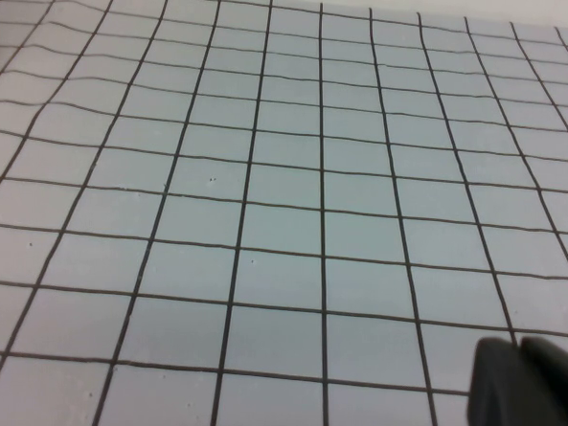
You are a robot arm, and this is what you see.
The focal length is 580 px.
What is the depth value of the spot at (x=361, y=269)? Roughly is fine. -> 331 mm.
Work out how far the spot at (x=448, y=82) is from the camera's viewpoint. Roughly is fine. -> 506 mm.
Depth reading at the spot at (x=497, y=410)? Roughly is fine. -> 98 mm.
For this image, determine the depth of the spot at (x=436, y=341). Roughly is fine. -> 299 mm.
